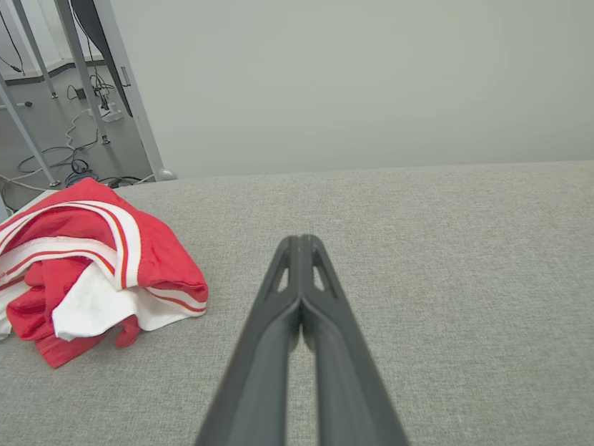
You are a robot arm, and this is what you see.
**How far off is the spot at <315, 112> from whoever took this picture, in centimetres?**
From where the picture was taken, the spot at <315, 112> is about 63.7 cm away.

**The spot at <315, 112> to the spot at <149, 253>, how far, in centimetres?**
The real-world distance between the spot at <315, 112> and the spot at <149, 253> is approximately 46.6 cm.

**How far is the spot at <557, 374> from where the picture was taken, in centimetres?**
Along the camera's viewing axis, the spot at <557, 374> is 21.9 cm out.

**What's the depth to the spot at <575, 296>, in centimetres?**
From the lens, the spot at <575, 296> is about 26.3 cm away.

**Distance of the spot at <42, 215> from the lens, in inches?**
Along the camera's viewing axis, the spot at <42, 215> is 10.8 in out.

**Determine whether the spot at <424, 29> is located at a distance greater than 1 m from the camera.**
No.

